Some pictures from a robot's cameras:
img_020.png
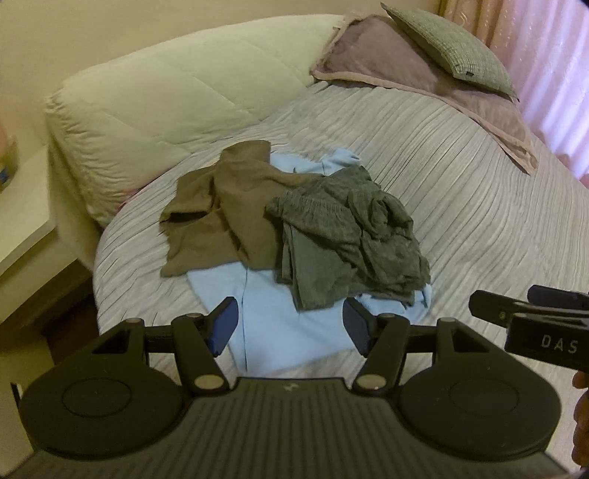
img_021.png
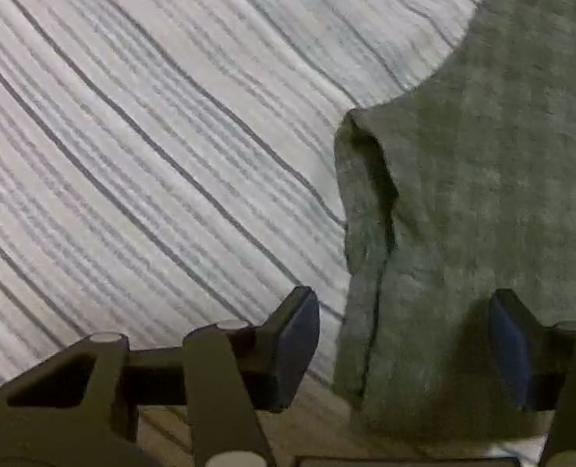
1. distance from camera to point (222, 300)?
17.4 centimetres
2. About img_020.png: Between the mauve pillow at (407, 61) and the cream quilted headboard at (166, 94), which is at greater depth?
the mauve pillow
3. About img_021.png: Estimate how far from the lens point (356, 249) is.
18.5 centimetres
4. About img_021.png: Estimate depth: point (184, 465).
15.6 centimetres
